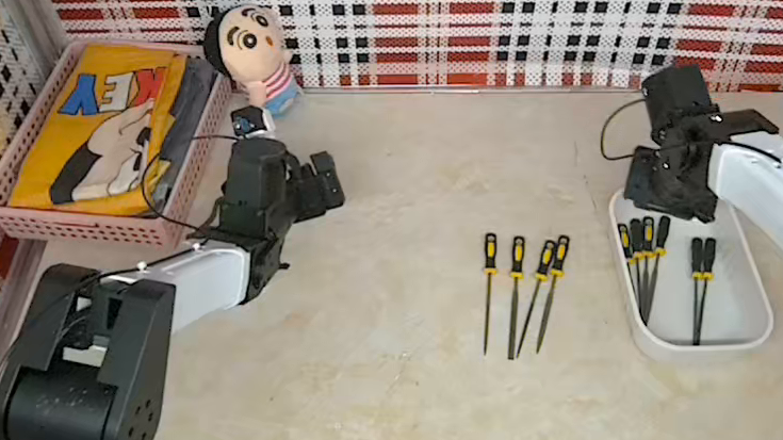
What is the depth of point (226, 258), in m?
0.699
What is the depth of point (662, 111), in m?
0.807
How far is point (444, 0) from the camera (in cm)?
116.9
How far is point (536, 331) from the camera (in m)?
0.977
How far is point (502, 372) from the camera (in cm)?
94.7
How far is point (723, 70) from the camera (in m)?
1.258
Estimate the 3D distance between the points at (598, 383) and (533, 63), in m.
0.541
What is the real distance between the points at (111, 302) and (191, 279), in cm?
7.5
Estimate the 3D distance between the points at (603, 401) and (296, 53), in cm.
69.3
